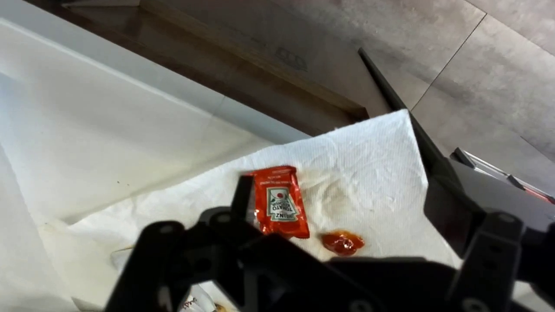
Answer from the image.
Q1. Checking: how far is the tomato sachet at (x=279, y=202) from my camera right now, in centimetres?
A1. The tomato sachet at (x=279, y=202) sits about 23.6 centimetres away.

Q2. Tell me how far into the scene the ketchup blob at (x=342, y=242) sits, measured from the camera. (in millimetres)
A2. Estimated at 263 millimetres.

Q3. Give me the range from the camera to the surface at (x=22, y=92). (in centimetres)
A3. 21.4 centimetres, roughly.

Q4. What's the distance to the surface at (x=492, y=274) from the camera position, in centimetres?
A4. That's 8.0 centimetres.

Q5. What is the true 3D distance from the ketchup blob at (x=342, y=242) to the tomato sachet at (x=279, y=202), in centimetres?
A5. The distance is about 7.0 centimetres.

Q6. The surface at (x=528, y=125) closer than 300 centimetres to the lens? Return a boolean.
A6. True

